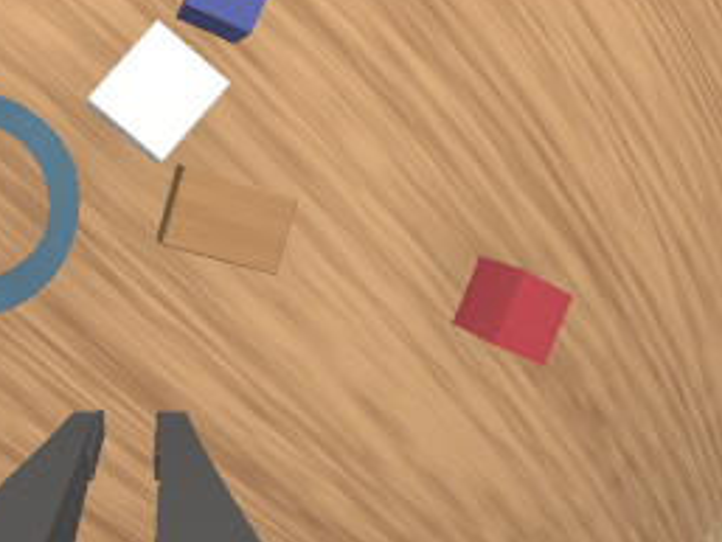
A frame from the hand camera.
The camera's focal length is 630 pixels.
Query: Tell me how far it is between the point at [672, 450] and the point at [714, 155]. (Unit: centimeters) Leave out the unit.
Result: 25.2
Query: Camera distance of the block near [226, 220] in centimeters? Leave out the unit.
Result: 28.7
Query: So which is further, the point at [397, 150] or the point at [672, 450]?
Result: point at [672, 450]
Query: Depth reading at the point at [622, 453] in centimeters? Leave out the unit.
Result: 48.4
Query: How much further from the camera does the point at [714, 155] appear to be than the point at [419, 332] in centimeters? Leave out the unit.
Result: 9.5
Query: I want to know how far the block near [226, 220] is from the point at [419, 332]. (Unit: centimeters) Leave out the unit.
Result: 14.3
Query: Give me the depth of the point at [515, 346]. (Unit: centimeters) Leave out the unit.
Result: 34.9
